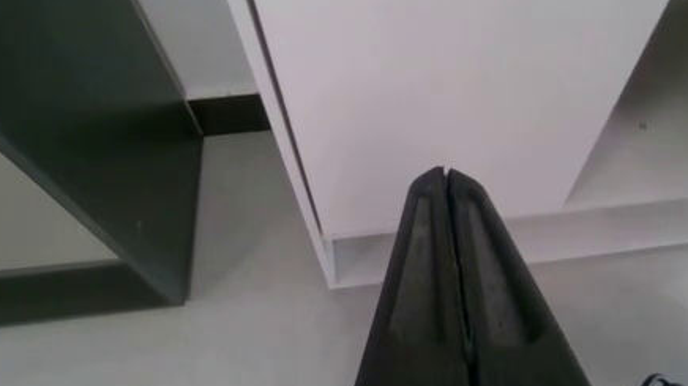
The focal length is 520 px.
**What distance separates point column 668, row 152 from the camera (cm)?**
Around 58.8 centimetres.

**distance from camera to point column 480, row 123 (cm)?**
Around 43.1 centimetres.

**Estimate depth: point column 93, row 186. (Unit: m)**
Around 0.531 metres.

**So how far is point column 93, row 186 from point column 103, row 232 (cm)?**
Around 4.6 centimetres.

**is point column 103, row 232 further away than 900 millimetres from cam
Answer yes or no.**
No.

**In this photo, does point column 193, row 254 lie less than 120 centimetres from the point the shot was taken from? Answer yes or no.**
Yes.

